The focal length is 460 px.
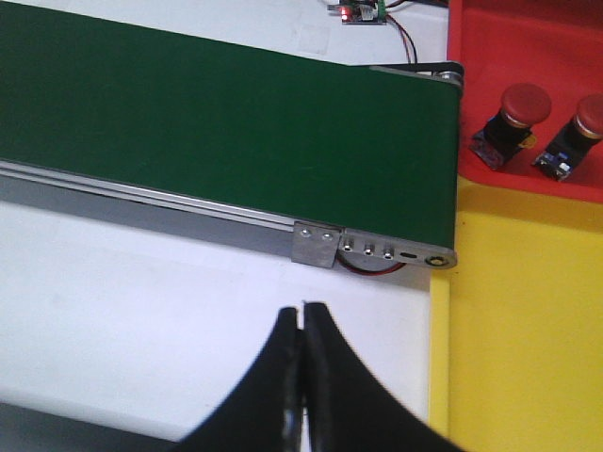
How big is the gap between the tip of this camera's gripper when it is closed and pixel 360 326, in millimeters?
250

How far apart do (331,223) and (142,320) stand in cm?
16.0

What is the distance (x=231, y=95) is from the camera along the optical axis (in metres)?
0.364

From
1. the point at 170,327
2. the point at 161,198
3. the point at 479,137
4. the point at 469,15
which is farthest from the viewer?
the point at 469,15

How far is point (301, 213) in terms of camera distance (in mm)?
321

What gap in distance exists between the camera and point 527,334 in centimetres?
35.9

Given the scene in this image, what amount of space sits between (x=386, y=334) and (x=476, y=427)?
0.085 metres

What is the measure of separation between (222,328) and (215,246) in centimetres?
6.8

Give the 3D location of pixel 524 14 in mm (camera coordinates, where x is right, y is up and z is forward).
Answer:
(245, 217, 508)

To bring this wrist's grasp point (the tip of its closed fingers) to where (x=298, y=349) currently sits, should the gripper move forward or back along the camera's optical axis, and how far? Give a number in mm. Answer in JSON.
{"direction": "back", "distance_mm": 27}

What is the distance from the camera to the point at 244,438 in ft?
0.207

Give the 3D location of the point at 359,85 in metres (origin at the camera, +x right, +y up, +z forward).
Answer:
(0.049, 0.105, 0.376)

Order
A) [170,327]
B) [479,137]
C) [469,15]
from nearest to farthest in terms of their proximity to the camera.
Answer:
1. [170,327]
2. [479,137]
3. [469,15]

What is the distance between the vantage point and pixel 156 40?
38.5 cm

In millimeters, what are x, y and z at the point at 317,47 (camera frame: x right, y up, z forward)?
(20, 176, 490)

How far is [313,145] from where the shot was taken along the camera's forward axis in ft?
1.140

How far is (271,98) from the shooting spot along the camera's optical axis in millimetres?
366

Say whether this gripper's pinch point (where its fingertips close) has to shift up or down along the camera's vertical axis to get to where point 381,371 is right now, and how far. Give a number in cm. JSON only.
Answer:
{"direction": "down", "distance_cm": 8.3}

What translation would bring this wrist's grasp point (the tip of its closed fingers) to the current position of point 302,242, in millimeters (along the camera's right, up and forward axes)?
(0, 12, 221)

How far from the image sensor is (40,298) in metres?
0.353

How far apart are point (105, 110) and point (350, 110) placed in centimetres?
18.6

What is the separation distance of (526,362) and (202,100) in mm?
315

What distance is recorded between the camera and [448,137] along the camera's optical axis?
358 millimetres

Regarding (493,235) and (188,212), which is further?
(493,235)

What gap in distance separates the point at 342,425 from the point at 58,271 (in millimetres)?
355

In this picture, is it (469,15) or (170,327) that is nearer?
(170,327)

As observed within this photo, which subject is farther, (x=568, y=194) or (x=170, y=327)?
(x=568, y=194)
